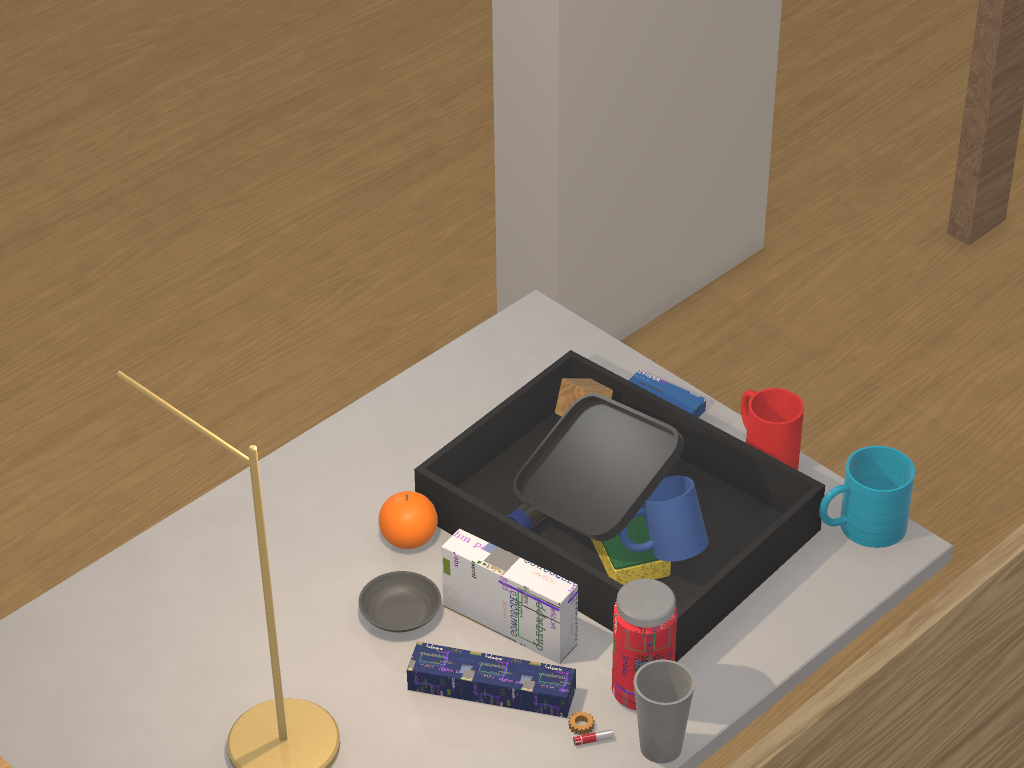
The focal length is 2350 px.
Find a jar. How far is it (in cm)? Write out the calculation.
Pixel: (641, 633)
Edges: (613, 643), (675, 645)
Span in the image = sqrt((675 - 613)^2 + (645 - 643)^2) = 62 px
Actual span: about 6.9 cm
Distance = focal length * actual span / span in the image = 2350 * 6.9 / 62 = 261.5 cm
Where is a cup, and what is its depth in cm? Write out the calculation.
Pixel: (662, 708)
Edges: (637, 711), (688, 711)
Span in the image = 688 - 637 = 51 px
Actual span: about 5.5 cm
Distance = focal length * actual span / span in the image = 2350 * 5.5 / 51 = 253.4 cm
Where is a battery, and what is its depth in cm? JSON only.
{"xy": [593, 737], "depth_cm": 263.0}
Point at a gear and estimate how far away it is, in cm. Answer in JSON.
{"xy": [581, 728], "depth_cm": 264.0}
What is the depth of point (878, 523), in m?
2.844
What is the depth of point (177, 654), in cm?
274.4
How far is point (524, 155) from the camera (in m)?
4.213
